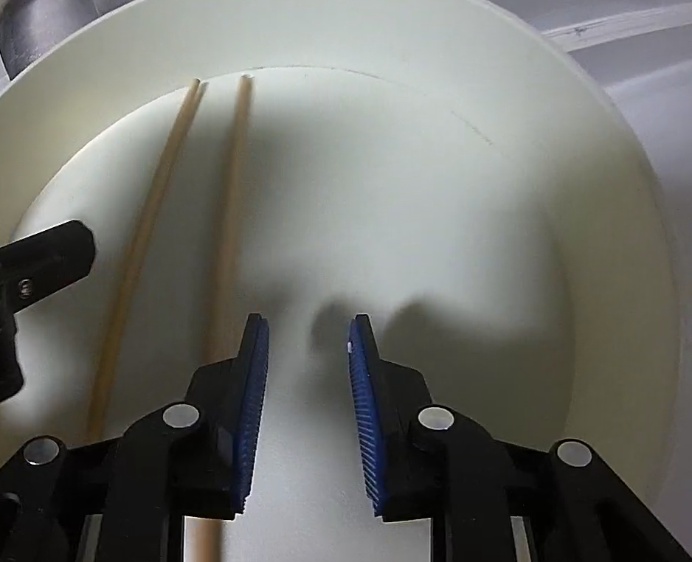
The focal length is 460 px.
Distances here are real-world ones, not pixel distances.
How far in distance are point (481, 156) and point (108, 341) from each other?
0.554ft

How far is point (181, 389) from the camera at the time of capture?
152 millimetres

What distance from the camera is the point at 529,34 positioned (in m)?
0.130

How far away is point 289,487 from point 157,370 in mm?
65

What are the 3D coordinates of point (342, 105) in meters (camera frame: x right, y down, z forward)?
(-0.001, -0.080, 0.196)

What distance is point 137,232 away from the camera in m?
0.182

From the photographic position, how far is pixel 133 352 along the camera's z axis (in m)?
0.160

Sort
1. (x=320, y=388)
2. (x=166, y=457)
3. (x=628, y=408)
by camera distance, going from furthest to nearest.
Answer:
1. (x=320, y=388)
2. (x=628, y=408)
3. (x=166, y=457)

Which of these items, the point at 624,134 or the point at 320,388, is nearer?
the point at 624,134

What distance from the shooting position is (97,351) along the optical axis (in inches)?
6.37

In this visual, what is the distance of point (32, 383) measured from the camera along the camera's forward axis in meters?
0.159

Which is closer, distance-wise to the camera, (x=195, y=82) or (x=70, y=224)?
(x=70, y=224)

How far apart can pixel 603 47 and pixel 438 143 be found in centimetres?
11.6

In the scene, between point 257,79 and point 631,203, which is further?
point 257,79

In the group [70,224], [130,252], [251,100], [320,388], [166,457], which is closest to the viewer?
[166,457]

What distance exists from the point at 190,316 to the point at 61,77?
14.1 centimetres

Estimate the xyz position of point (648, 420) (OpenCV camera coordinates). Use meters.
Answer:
(0.072, 0.035, 0.088)

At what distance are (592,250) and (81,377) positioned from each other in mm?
194

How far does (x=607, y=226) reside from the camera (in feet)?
0.405

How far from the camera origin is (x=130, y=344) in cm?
16.2

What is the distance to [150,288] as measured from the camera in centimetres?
17.1

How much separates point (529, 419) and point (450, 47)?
0.465 feet

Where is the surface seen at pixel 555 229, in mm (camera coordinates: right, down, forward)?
(79, -17, 156)
